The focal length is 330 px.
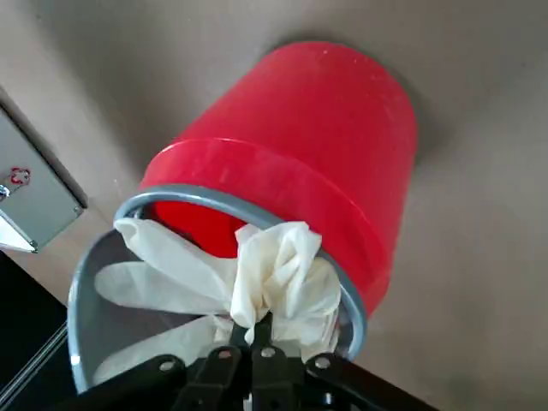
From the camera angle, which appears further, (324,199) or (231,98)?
(231,98)

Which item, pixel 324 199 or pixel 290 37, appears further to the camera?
pixel 290 37

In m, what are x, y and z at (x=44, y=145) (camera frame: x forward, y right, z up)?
(0.582, -0.408, 0.108)

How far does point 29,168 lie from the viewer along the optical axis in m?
0.59

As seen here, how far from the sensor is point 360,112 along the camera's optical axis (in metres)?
0.21

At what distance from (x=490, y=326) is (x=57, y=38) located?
0.67 metres

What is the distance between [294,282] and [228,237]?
0.340 ft

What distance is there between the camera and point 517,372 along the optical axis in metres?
0.49

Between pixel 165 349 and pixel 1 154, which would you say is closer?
pixel 165 349

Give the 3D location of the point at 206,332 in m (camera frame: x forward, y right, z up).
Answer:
(0.155, -0.032, -0.059)

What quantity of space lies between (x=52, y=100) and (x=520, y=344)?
29.56 inches

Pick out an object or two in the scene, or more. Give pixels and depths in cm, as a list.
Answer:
- disposable gloves (274, 274): 14.3 cm
- lid (112, 342): 17.3 cm

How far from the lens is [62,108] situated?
1.625 feet

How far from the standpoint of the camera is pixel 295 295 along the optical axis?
0.467ft

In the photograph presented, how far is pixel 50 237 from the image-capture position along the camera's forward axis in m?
0.62

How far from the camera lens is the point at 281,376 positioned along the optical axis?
9.3cm

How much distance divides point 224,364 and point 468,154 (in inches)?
11.74

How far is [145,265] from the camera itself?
166 mm
